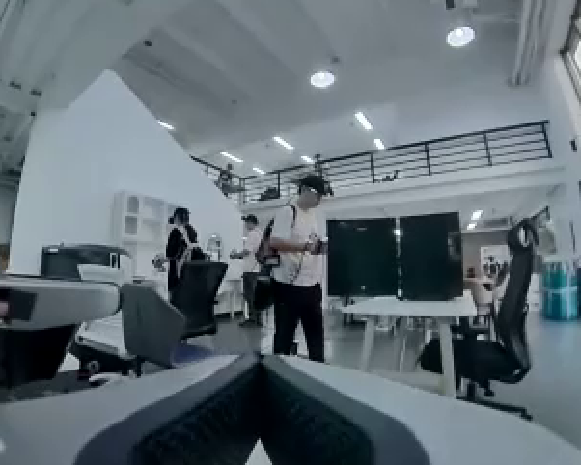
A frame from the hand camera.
Query: Can you tell how far point (89, 174) is from the camera?
Result: Roughly 288 cm.
Query: closer one? point (153, 170) / point (520, 327)
Result: The closer one is point (520, 327).
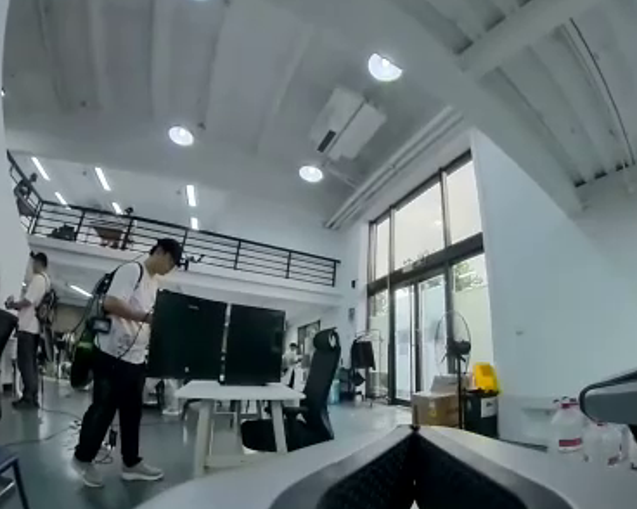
Query: Can you tell how far point (544, 260) is from the camera?
Result: Roughly 207 cm.
Query: closer one? point (407, 366) / point (364, 397)
Result: The closer one is point (407, 366).
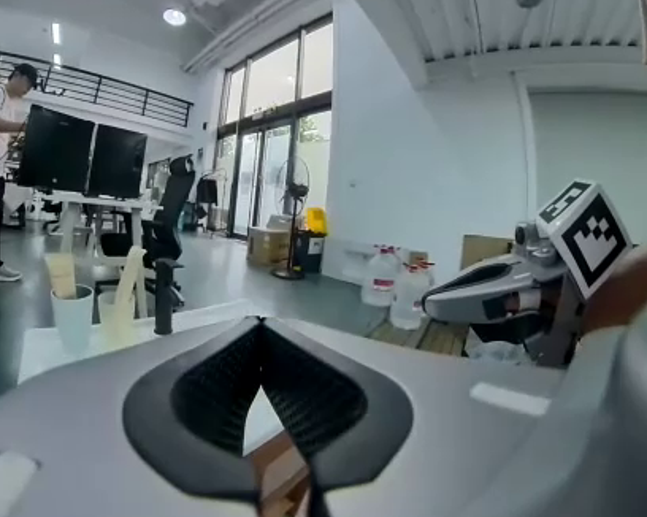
Query: Can you tell how far point (40, 224) is from the camera?
Result: Roughly 225 cm.
Query: closer one? point (183, 29) / point (375, 22)
Result: The closer one is point (375, 22).
